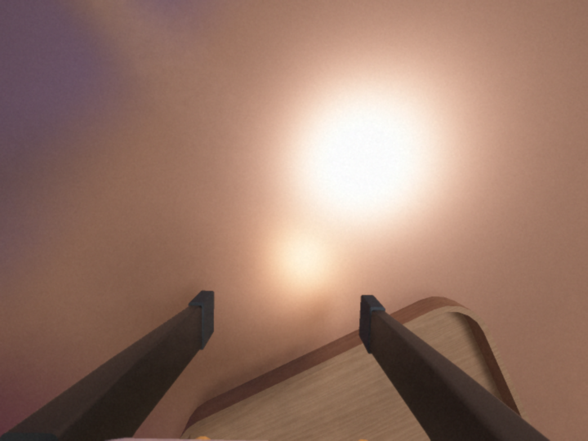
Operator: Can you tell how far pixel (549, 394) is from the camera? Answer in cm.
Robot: Depth: 23.6 cm.
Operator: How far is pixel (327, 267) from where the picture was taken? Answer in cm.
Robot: Depth: 22.7 cm.
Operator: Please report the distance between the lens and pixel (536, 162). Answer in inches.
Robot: Depth: 8.9 in.
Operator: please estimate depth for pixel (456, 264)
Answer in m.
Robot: Around 0.228 m.
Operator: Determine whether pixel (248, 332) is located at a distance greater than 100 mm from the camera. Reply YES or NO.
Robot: YES
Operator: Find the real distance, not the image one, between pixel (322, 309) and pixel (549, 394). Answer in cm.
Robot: I'd say 21.8 cm.
